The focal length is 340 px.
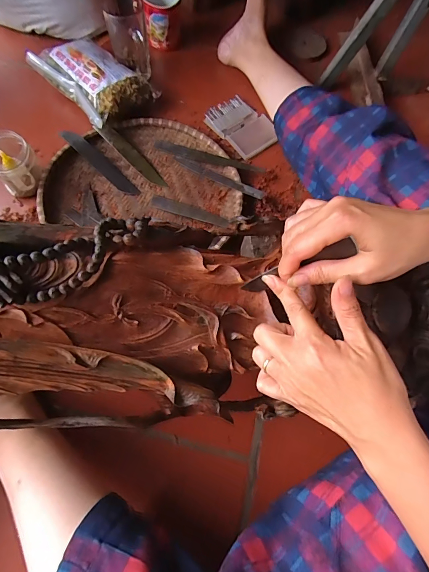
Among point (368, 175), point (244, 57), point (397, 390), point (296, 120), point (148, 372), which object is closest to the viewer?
point (397, 390)

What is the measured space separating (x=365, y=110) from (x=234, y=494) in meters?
0.570

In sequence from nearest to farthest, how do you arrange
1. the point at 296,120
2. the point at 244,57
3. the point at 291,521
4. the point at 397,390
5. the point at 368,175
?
the point at 397,390, the point at 291,521, the point at 368,175, the point at 296,120, the point at 244,57

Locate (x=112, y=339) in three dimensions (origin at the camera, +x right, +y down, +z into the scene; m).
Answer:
(-0.088, 0.046, 0.292)

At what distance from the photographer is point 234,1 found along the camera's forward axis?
802mm

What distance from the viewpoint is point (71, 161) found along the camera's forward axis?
0.621 meters

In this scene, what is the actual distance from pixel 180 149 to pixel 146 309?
0.444 m

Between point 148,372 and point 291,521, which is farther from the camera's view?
point 291,521

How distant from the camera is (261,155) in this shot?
658 mm

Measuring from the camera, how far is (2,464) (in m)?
0.374

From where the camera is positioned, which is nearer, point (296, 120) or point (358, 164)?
point (358, 164)

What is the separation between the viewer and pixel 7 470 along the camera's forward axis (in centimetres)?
36.6

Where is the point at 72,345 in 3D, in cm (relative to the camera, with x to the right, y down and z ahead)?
(-11.8, 4.9, 28.0)

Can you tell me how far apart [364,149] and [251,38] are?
43.6cm

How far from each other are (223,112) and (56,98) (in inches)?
14.81

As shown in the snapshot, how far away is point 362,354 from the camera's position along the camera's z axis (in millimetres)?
252

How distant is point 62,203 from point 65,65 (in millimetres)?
286

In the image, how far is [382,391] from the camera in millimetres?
241

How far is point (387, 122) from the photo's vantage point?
1.546 feet

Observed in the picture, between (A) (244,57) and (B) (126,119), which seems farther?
(A) (244,57)

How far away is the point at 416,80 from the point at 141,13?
0.593 meters

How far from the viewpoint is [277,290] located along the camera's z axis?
30.6 cm

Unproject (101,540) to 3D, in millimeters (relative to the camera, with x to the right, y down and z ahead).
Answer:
(-98, 222, 293)
